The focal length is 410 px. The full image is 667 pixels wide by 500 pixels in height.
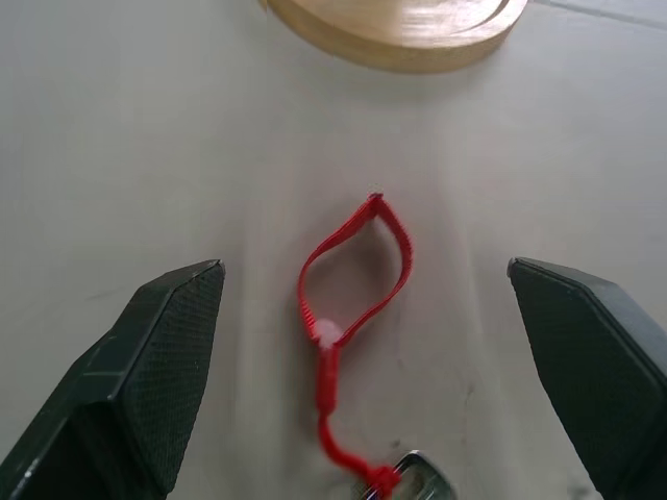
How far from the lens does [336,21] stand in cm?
16.1

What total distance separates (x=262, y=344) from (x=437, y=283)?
0.176ft

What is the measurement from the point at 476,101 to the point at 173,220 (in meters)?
0.123

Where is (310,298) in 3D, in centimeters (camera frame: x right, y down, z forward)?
(-0.7, 1.4, 11.9)

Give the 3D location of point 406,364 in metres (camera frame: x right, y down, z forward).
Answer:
(0.020, 0.030, 0.110)

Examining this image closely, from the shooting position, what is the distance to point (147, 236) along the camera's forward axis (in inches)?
4.57

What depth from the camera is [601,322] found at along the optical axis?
0.222ft

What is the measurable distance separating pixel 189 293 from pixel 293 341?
0.040 meters

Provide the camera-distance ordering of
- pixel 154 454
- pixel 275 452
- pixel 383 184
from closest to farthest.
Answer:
pixel 154 454 → pixel 275 452 → pixel 383 184

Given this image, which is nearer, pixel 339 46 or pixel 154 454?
pixel 154 454

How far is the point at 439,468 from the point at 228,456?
0.051 m

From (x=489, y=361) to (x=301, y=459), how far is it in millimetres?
57

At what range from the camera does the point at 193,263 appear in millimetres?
115

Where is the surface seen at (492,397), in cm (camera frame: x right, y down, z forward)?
(4.2, 3.9, 11.0)

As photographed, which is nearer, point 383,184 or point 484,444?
point 484,444

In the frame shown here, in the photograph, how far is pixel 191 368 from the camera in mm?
78

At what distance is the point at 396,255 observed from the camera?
0.423 feet

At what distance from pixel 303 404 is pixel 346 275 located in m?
0.039

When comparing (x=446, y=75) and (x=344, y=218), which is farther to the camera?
(x=446, y=75)

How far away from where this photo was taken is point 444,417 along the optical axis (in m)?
0.106

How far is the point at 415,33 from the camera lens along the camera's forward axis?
165 millimetres

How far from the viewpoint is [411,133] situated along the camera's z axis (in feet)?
0.490

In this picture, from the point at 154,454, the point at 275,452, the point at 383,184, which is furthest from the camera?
the point at 383,184
